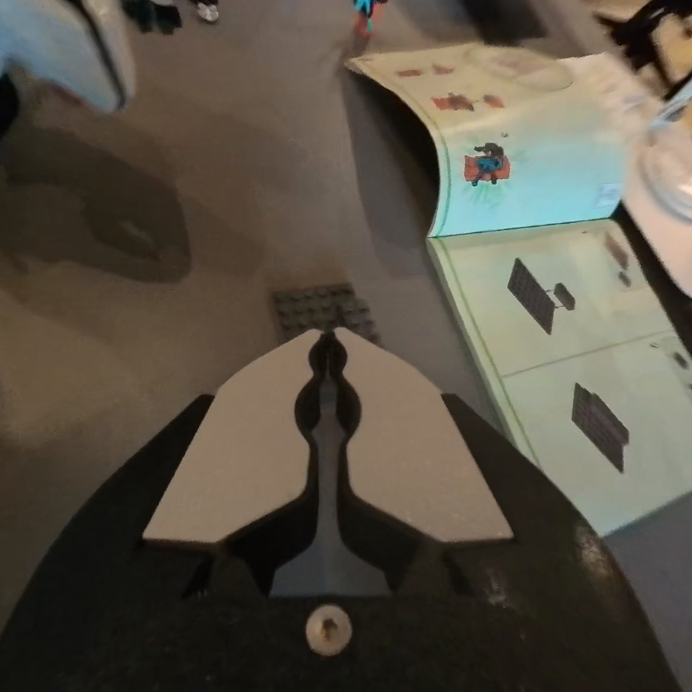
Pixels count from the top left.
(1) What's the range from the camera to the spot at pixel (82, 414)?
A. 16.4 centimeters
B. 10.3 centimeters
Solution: A
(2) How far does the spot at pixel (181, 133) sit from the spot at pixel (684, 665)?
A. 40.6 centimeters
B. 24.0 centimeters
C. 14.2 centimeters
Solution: A
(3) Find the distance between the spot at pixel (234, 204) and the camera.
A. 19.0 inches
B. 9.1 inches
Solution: B
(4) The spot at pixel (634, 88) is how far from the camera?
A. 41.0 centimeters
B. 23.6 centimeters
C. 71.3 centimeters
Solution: A
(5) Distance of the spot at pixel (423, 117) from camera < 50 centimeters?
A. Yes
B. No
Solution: A
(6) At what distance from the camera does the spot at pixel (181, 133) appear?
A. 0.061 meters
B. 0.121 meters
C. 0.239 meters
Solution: C
